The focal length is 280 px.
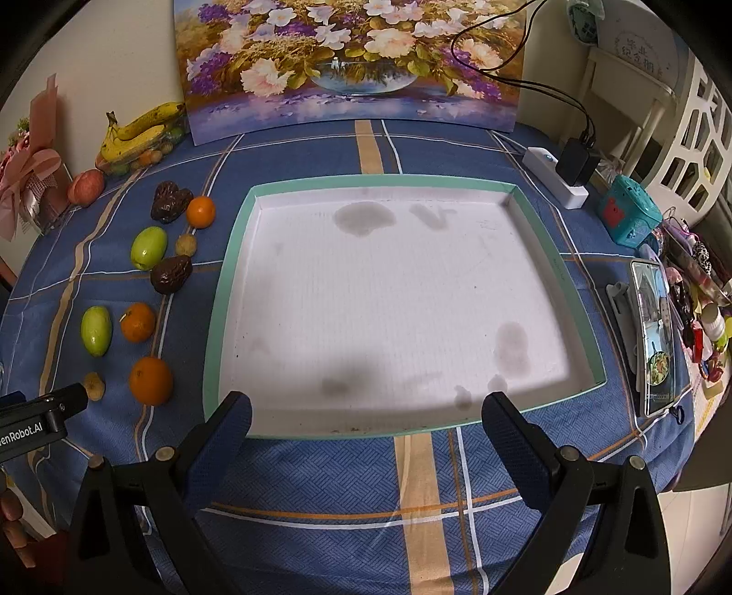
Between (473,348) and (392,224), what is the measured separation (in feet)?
0.457

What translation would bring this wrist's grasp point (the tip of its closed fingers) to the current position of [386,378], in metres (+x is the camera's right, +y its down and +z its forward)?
(0.014, 0.008, 0.061)

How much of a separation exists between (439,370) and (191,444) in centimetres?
16.5

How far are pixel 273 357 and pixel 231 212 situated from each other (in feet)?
0.595

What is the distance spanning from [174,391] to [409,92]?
1.658ft

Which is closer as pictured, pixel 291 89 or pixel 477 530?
pixel 477 530

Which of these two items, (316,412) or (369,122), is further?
(369,122)

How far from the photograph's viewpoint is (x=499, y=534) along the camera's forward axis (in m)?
0.130

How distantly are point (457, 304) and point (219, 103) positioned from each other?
0.478 metres

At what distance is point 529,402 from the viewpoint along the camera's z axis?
0.588 ft

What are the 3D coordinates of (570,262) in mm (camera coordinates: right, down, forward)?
(229, -58, 249)

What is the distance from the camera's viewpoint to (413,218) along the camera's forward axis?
26.4cm

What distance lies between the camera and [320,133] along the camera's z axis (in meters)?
0.354

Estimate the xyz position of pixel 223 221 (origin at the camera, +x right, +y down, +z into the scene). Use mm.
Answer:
(-154, -100, 265)

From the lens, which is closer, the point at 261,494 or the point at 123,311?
the point at 261,494

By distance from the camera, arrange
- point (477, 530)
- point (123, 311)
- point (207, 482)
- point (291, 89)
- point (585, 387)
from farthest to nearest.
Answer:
point (291, 89)
point (123, 311)
point (585, 387)
point (477, 530)
point (207, 482)

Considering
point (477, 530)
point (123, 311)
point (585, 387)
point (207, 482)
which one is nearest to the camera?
point (207, 482)

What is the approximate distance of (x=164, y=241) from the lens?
0.778ft

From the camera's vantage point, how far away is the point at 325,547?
0.130 meters

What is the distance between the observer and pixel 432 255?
0.791 feet

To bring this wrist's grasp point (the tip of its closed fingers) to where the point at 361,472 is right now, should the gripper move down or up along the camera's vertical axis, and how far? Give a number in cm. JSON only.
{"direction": "down", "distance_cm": 6.5}

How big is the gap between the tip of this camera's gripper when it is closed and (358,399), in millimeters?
58

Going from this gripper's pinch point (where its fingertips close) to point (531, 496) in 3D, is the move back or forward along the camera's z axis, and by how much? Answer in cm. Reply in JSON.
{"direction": "back", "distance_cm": 6.9}

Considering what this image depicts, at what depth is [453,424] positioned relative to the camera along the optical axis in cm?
15.9

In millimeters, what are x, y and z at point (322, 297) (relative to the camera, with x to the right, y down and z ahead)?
(-33, -13, 219)

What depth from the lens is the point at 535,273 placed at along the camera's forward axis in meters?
0.236

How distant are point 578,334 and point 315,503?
0.242 metres
